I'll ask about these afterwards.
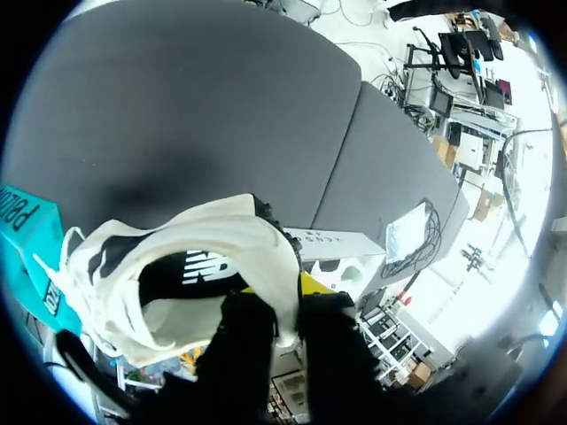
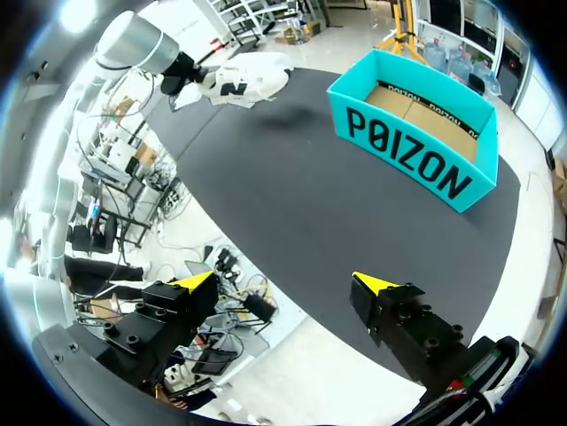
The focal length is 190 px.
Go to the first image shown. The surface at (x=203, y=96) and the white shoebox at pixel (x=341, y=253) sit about 36 centimetres from each other.
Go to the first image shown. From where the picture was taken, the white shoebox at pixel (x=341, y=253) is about 34 centimetres away.
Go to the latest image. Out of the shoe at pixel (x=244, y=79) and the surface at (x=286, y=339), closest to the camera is the shoe at pixel (x=244, y=79).
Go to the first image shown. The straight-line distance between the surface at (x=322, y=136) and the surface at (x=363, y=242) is 27 centimetres.
